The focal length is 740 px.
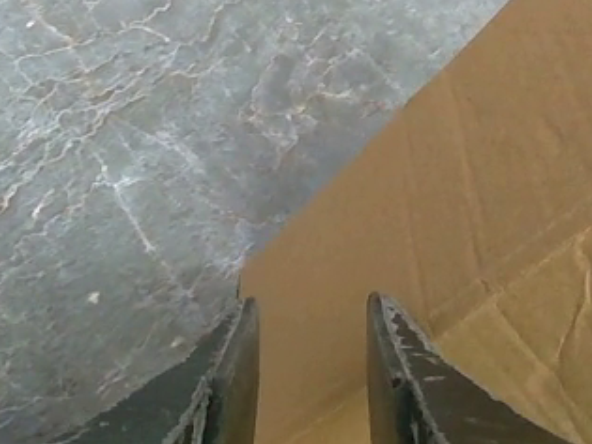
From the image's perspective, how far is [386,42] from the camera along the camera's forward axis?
310 mm

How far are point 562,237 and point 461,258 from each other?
23 millimetres

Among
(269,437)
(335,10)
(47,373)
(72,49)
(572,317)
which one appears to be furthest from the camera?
(335,10)

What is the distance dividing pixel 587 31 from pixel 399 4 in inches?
7.81

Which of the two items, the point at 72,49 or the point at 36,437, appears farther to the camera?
the point at 72,49

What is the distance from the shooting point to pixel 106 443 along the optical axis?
0.265 ft

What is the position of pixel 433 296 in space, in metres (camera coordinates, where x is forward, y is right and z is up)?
(0.145, 0.027, -0.015)

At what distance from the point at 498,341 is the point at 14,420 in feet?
0.374

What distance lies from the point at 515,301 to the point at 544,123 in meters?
0.035

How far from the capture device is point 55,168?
204 millimetres

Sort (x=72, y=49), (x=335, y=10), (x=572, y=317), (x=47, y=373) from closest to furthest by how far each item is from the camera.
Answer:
(x=572, y=317) < (x=47, y=373) < (x=72, y=49) < (x=335, y=10)

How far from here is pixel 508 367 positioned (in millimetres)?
133

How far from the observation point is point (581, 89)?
133 mm

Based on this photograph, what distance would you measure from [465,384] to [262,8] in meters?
0.202

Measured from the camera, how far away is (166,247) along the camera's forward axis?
0.215 m

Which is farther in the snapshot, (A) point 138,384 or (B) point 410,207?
(A) point 138,384

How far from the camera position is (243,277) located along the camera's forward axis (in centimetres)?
22.0

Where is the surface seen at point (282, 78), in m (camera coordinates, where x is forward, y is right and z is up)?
(0.267, -0.005, 0.052)

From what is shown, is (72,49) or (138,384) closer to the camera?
(138,384)

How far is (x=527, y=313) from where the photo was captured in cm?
13.0

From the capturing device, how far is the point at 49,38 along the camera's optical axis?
0.217 m

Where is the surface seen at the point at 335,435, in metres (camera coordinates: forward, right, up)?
(0.150, 0.008, -0.044)

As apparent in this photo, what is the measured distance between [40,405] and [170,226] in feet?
0.205
